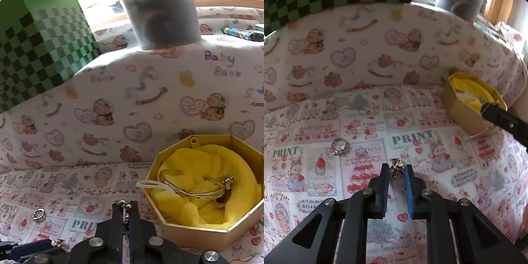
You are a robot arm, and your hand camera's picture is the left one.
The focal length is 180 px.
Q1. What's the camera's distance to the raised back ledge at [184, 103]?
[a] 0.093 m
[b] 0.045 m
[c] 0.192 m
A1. [c]

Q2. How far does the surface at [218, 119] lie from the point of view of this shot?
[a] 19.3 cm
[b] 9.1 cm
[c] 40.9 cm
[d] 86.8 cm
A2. [a]

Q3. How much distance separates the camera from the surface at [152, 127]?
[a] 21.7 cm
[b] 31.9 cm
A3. [a]

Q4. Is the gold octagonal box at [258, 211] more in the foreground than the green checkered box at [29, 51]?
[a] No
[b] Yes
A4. [b]

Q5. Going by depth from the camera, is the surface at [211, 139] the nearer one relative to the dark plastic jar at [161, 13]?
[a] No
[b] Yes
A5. [a]

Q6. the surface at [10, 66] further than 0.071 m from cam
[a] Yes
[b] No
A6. [a]

